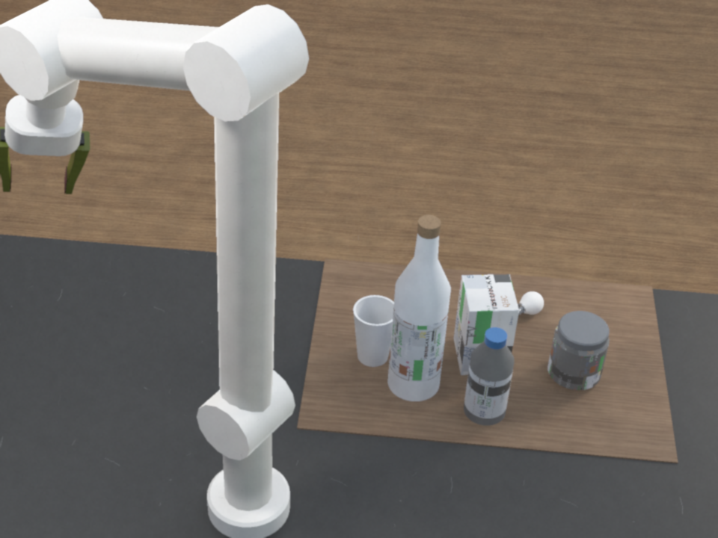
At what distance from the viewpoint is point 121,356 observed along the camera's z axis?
1826mm

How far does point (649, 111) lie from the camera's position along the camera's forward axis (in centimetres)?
382.7

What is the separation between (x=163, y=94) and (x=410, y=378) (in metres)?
2.260

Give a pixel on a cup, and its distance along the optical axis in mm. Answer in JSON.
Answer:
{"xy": [373, 329], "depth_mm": 1766}

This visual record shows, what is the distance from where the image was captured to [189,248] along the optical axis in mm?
3233

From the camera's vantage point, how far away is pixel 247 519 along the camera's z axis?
5.132 feet

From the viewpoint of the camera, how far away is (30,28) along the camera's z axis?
3.972ft

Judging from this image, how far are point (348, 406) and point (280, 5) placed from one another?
2731mm

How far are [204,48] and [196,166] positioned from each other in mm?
2405

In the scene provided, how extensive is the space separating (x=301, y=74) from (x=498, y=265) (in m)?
2.091

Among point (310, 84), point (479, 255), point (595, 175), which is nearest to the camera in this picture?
point (479, 255)

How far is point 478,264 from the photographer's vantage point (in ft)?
10.595

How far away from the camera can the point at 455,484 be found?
166.7 cm

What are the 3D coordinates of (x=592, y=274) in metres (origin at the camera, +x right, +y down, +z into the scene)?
(0.612, 0.015, 3.218)

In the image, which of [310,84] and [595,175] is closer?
[595,175]

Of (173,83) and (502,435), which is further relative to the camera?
(502,435)

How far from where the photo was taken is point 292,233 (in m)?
3.297

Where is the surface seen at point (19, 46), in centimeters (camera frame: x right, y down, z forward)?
(-33.6, -22.0, 121.8)
